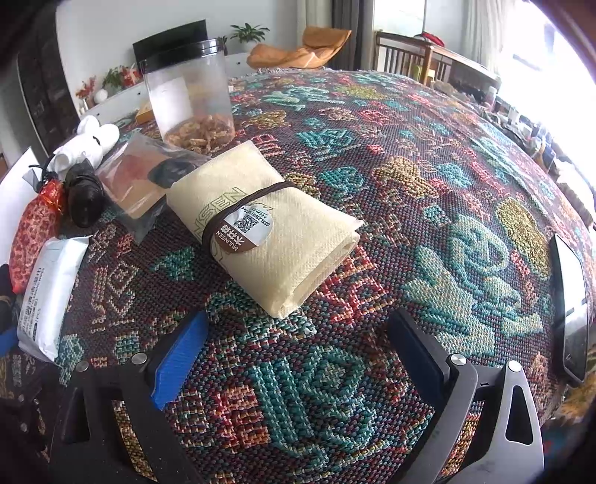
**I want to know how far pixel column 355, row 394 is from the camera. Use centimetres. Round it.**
Roughly 9 centimetres.

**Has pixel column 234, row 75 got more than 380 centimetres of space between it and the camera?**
No

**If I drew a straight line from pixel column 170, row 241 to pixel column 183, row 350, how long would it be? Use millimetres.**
roughly 93 millimetres

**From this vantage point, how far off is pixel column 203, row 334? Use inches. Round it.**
Estimated at 4 inches.

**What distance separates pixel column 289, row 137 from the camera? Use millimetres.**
227 millimetres.

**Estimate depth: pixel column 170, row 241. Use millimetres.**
About 149 millimetres from the camera.

